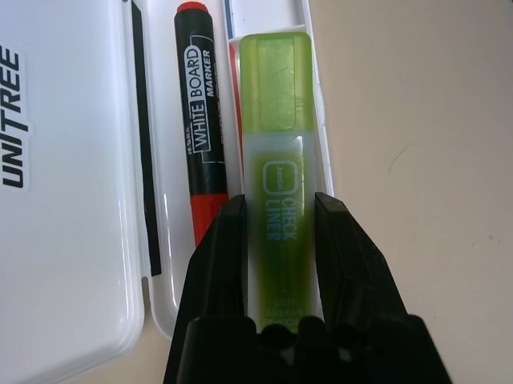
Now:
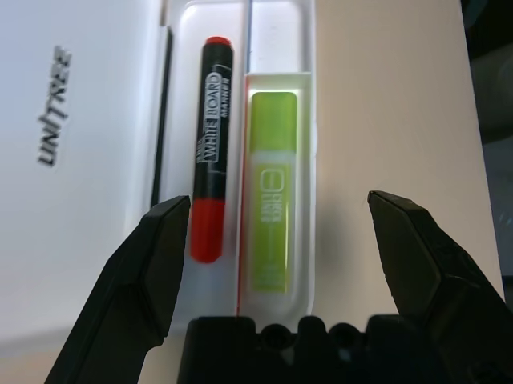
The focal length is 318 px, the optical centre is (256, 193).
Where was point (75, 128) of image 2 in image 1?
[41, 138]
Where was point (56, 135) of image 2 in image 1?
[19, 151]
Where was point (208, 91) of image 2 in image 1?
[188, 69]
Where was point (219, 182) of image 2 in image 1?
[216, 173]
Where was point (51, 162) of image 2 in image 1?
[20, 183]
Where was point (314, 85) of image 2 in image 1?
[312, 40]
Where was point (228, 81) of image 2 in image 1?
[208, 53]
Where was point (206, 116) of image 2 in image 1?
[190, 99]
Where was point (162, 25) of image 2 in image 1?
[124, 1]
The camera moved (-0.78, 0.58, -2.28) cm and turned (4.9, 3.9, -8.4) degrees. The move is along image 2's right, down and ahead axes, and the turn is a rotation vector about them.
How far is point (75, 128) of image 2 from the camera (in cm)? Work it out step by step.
In image 1: (41, 138)
Lens distortion: small
Corrected for the turn = (41, 138) rotated by (-4.9, -3.9, 8.4) degrees = (21, 130)
Shift in x = 21 − 75 = -54 px
Pixels from centre = 21 − 256 = -235 px
Depth = (focal length × move right − pixels from centre × move ahead) ÷ shift = (318 × (-0.78) − (-235) × (-2.28)) ÷ (-54) = (-248.04 − 535.8) ÷ (-54) = -783.84 ÷ (-54) = 14.5 cm
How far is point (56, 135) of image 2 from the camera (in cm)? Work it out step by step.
In image 1: (19, 151)
Lens distortion: small
Corrected for the turn = (19, 151) rotated by (-4.9, -3.9, 8.4) degrees = (-6, 140)
Shift in x = -6 − 56 = -62 px
Pixels from centre = -6 − 256 = -262 px
Depth = (focal length × move right − pixels from centre × move ahead) ÷ shift = (318 × (-0.78) − (-262) × (-2.28)) ÷ (-62) = (-248.04 − 597.36) ÷ (-62) = -845.4 ÷ (-62) = 13.6 cm
